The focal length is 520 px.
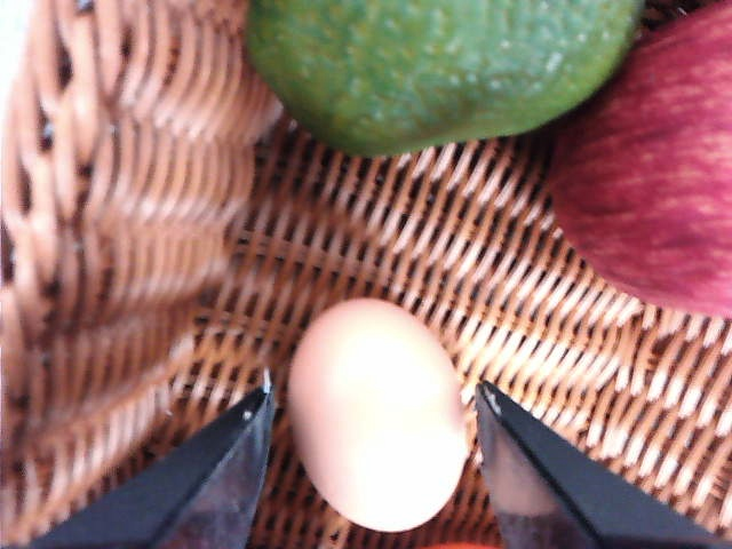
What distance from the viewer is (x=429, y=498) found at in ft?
0.405

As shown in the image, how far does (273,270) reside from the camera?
144mm

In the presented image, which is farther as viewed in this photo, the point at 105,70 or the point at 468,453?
the point at 468,453

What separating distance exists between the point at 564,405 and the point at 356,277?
0.275ft

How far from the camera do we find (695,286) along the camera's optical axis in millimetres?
105

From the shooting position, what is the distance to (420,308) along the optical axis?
0.154 metres

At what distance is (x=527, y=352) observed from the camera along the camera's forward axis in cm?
16.5

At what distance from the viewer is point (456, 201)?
0.149 metres

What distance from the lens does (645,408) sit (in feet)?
0.537

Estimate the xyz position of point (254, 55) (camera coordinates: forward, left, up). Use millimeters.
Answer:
(100, 24, 42)

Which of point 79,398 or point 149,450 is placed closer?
point 79,398

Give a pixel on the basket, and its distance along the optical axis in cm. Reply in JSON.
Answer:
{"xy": [137, 229], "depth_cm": 10.2}

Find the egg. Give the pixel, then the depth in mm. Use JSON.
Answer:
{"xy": [378, 414], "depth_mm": 117}

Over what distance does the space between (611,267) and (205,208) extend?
9.6 centimetres

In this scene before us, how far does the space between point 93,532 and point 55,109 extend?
0.198 ft

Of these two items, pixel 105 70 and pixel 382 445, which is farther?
pixel 382 445

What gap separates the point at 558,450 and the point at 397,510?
0.048 m

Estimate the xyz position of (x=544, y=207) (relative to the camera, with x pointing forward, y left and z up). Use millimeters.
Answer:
(157, -49, 20)

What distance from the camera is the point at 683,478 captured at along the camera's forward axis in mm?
151
